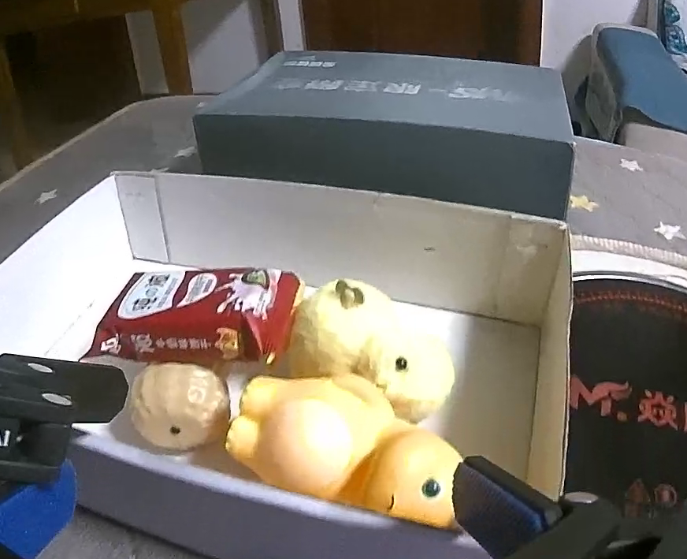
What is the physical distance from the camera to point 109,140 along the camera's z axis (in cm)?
57.7

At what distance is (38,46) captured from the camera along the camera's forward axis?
2.419 meters

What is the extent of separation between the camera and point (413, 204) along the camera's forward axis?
0.294m

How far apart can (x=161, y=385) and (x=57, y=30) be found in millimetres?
2716

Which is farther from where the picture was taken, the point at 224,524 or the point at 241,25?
the point at 241,25

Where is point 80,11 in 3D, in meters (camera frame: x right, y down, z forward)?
(-0.699, -0.760, 1.385)

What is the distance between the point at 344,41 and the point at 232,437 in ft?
7.232

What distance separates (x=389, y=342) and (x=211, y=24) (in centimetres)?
220.4

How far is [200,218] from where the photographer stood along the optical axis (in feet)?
1.110

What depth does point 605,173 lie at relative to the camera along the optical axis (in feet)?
1.526

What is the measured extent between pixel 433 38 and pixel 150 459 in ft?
7.338

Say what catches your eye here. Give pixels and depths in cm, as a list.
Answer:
- beige peanut-shaped toy (181, 404): 22.5 cm
- dark grey closed box (390, 128): 37.7 cm
- white open box (540, 278): 29.2 cm
- red snack packet (201, 314): 22.5 cm
- orange rubber duck (343, 444): 20.1 cm
- yellow plush chick (374, 345): 23.7 cm

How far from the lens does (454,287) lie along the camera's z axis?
0.313 metres

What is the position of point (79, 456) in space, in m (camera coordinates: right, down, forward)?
(-0.091, 0.061, 0.182)

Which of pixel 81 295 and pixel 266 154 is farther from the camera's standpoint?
pixel 266 154

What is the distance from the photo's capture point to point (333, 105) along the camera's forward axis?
410 mm

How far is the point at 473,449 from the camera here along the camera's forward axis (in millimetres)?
243

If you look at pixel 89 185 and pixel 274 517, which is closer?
pixel 274 517
